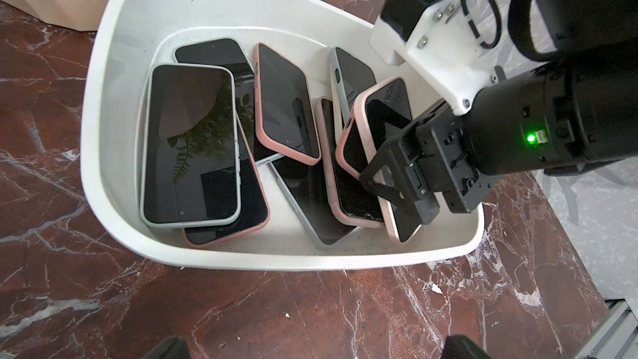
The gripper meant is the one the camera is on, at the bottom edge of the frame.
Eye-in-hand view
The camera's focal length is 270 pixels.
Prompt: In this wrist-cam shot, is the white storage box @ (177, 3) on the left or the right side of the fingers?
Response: The answer is left.

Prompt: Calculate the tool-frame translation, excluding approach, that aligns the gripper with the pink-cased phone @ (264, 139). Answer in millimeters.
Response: To center the pink-cased phone @ (264, 139) on the tool axis, the gripper moves 45 mm to the left and 23 mm up.

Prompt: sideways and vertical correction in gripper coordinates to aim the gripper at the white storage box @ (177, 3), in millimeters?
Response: Move 140 mm to the left and 131 mm up.

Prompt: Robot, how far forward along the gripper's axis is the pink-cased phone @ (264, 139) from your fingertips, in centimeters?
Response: 17.9 cm forward.

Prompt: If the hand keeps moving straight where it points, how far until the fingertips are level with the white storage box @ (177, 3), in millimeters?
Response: Approx. 266 mm.

